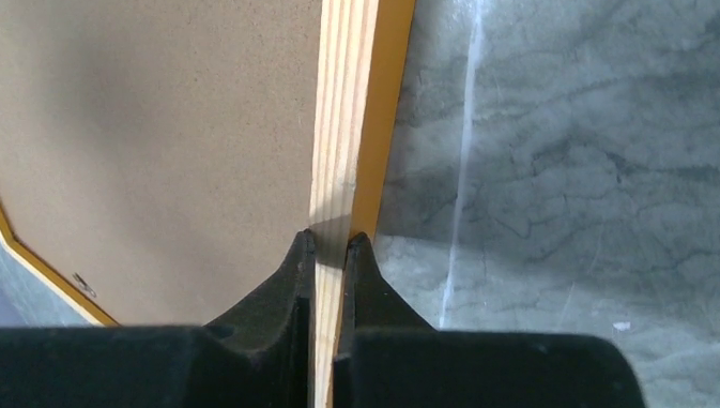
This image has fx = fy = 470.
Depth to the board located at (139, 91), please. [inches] About 7.6 in from the camera.
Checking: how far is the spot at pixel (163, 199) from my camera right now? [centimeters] Maybe 22.7 cm.
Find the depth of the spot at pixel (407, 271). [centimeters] Approximately 15.9 cm.
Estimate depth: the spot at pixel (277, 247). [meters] It's 0.191 m away.
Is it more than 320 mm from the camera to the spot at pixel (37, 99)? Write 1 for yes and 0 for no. 0
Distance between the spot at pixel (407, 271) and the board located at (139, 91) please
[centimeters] Somewhere around 13.4 cm.
